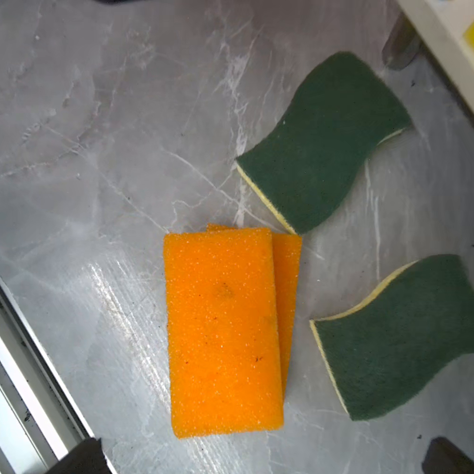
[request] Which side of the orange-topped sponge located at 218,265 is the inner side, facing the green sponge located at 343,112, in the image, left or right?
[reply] right
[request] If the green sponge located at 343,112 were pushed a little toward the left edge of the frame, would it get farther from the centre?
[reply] no
